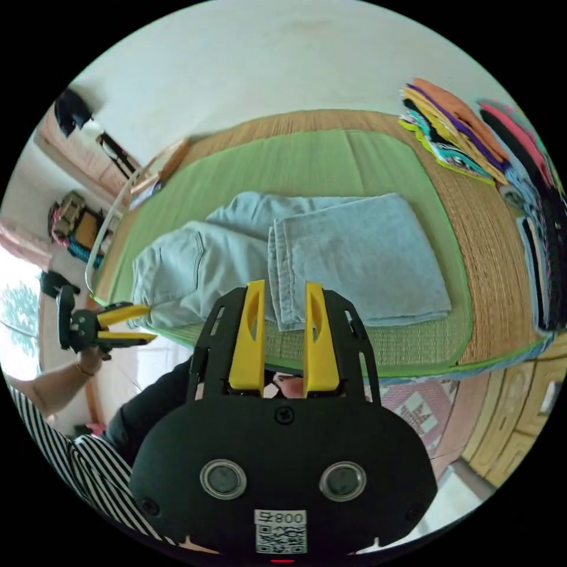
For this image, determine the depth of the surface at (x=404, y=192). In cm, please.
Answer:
about 34.1 centimeters
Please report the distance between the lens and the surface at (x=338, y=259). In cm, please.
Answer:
about 32.9 centimeters
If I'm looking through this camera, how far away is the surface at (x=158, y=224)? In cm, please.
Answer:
about 56.3 centimeters
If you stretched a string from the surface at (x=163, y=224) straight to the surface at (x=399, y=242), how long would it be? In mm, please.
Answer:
about 810 millimeters
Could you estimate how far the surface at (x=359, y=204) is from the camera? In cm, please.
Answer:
about 33.7 centimeters
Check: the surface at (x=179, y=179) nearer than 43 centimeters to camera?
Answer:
nope
